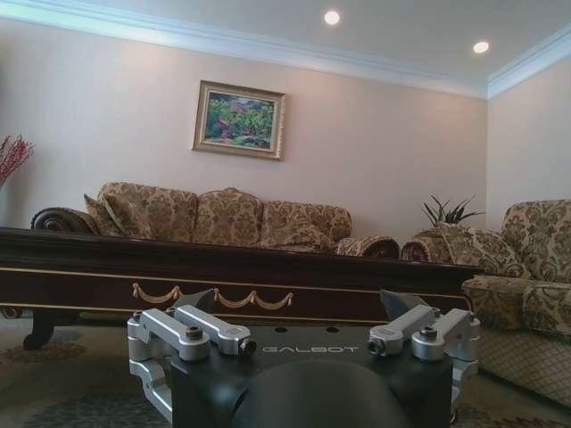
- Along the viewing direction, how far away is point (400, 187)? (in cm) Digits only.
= 344.1
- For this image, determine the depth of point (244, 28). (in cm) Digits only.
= 323.9
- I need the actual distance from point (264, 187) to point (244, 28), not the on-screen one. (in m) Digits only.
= 1.502
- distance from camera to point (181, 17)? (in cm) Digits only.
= 313.2
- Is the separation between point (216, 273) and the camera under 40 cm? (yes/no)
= No
